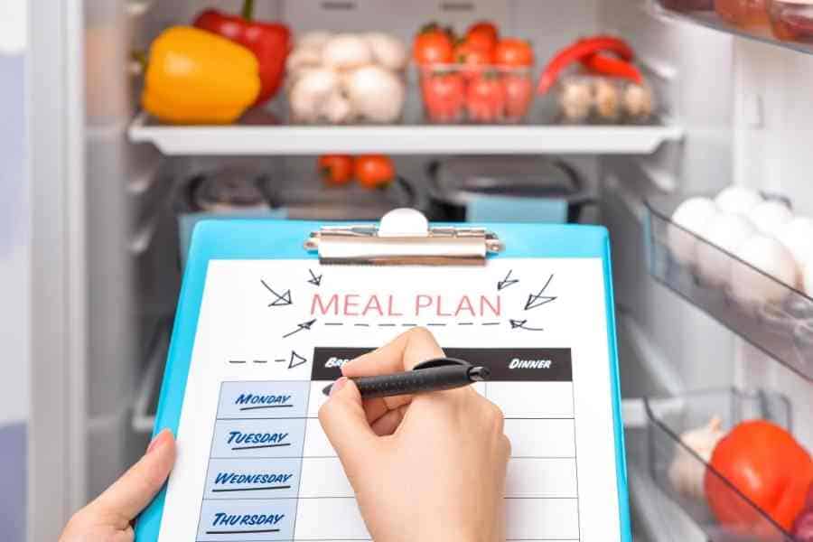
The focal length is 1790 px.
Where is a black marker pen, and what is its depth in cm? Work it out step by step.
Position in the image: (420, 379)
Endpoints: (322, 392), (489, 370)
Span in the image = sqrt((489 - 322)**2 + (392 - 370)**2) = 168 px
Physical span ~ 8.5 cm
Distance from the camera = focal length * physical span / span in the image = 1790 * 8.5 / 168 = 90.6 cm
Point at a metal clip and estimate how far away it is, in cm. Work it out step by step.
Position in the image: (404, 243)
Endpoints: (304, 243), (501, 243)
Span in the image = 501 - 304 = 197 px
Physical span ~ 10.9 cm
Distance from the camera = focal length * physical span / span in the image = 1790 * 10.9 / 197 = 99.0 cm
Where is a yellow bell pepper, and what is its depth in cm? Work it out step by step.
Position in the image: (199, 78)
Endpoints: (146, 74), (259, 82)
Span in the image = sqrt((259 - 146)**2 + (82 - 74)**2) = 113 px
Physical span ~ 8.7 cm
Distance from the camera = focal length * physical span / span in the image = 1790 * 8.7 / 113 = 137.8 cm
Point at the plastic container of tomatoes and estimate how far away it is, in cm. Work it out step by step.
Position in the image: (476, 93)
Endpoints: (421, 92), (533, 94)
Span in the image = sqrt((533 - 421)**2 + (94 - 92)**2) = 112 px
Physical span ~ 8.7 cm
Distance from the camera = focal length * physical span / span in the image = 1790 * 8.7 / 112 = 139.0 cm
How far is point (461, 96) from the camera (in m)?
1.392
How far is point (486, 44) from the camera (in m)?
1.416
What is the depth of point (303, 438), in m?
0.953
